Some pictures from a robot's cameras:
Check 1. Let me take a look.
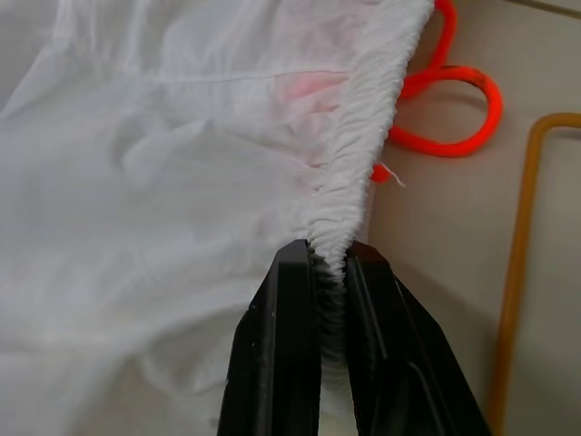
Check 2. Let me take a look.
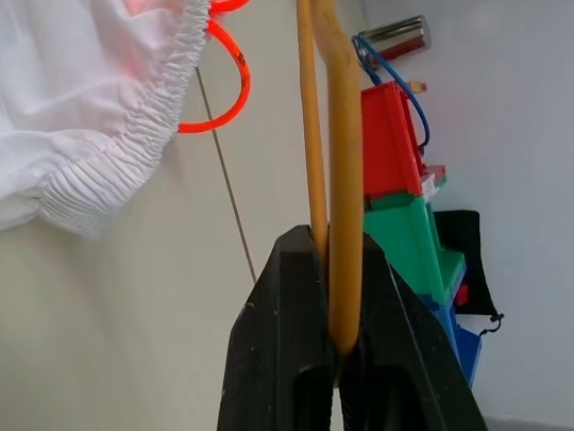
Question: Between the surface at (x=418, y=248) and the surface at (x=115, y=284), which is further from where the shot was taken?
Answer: surface at (x=418, y=248)

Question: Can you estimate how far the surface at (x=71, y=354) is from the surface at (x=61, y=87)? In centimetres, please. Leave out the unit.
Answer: 11.4

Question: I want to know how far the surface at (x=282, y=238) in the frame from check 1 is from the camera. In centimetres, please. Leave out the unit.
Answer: 9.8

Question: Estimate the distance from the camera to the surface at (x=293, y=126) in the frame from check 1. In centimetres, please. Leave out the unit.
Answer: 11.9

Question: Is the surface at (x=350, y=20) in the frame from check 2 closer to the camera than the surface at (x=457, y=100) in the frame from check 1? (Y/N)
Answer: N

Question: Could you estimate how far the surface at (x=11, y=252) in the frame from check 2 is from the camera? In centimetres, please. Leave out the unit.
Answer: 16.2

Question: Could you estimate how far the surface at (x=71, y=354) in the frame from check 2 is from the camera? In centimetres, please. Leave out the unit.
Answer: 18.3

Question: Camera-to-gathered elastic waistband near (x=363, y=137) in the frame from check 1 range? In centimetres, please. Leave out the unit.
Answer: 9.5

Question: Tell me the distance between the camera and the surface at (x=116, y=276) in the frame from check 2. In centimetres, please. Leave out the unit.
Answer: 20.5

